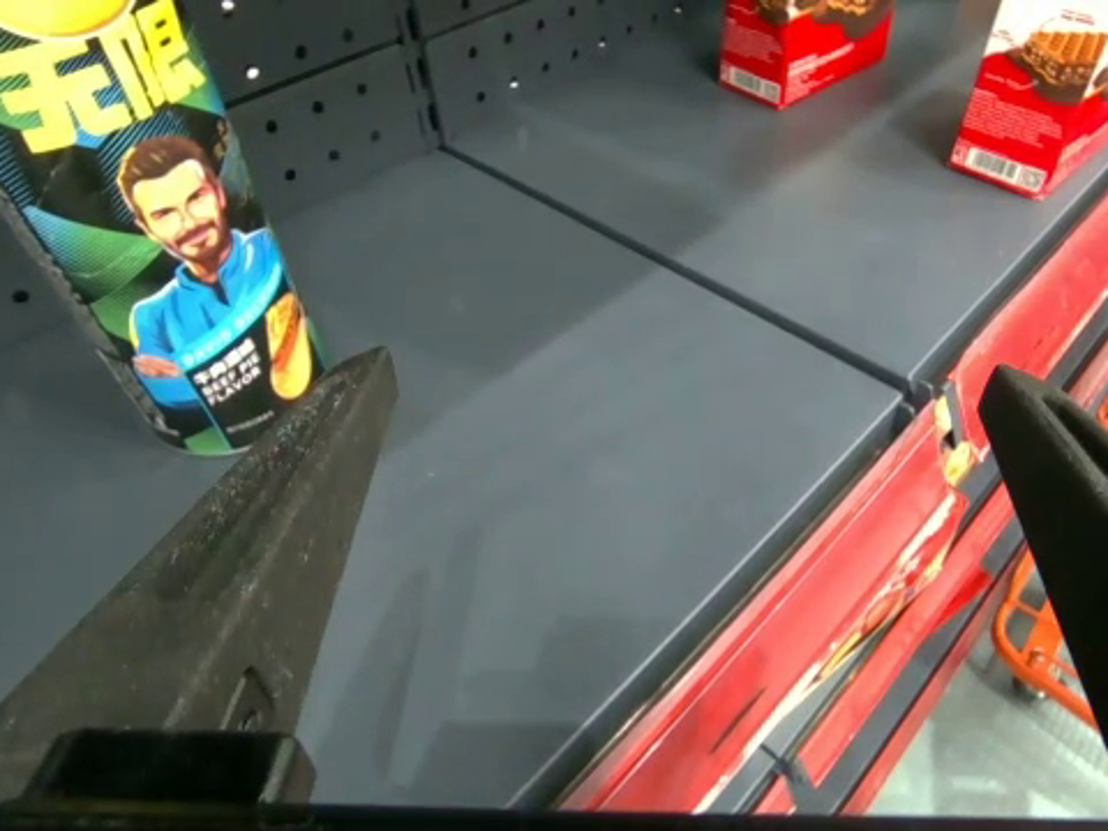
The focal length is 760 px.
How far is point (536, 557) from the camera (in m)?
0.250
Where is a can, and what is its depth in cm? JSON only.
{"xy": [65, 81], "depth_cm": 18.9}
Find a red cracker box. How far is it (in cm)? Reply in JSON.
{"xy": [799, 42], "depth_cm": 43.7}
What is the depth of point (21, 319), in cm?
34.1
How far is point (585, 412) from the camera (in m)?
0.290
